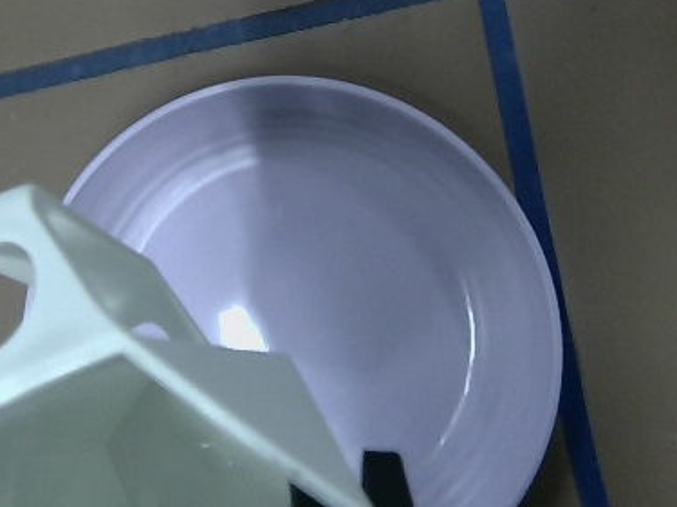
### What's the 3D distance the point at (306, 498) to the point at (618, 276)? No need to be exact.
Roughly 215 mm.

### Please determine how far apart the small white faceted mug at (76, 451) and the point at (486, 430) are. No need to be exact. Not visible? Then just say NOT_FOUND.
Approximately 184 mm.

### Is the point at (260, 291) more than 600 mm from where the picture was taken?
No.

